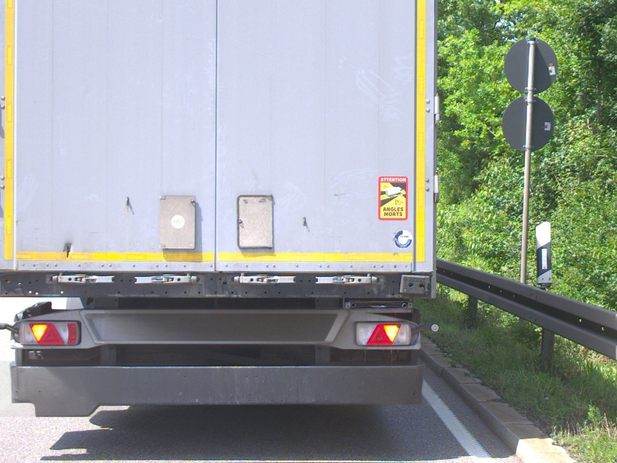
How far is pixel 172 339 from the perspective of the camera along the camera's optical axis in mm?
7686

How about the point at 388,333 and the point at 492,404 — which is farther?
the point at 492,404

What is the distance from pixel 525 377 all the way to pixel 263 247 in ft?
11.8

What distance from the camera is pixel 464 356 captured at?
12.5 metres

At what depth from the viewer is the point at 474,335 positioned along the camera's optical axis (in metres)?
14.1

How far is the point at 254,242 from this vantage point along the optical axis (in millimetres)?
7841

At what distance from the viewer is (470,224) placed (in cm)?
2718

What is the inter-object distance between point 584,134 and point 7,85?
48.1 ft

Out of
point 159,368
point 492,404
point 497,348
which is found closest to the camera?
point 159,368

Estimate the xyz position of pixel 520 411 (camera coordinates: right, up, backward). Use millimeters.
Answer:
(1492, -1256, -9281)

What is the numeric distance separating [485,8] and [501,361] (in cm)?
1936

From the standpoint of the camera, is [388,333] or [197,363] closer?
[388,333]

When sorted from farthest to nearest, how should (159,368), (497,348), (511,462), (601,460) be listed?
(497,348)
(159,368)
(511,462)
(601,460)

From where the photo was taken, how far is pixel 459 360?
40.6 feet

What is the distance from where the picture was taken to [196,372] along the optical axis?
8.82 m

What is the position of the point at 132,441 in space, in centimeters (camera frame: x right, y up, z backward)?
(-106, -126, -798)

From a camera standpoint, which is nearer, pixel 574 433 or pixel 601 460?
pixel 601 460

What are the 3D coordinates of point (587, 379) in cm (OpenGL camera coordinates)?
(229, -121, -1086)

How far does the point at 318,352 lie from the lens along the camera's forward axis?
8.18 m

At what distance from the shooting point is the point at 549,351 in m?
11.1

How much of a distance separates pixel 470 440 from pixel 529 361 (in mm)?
3118

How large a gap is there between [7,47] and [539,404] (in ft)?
14.8

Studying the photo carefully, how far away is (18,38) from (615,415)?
4.70 metres
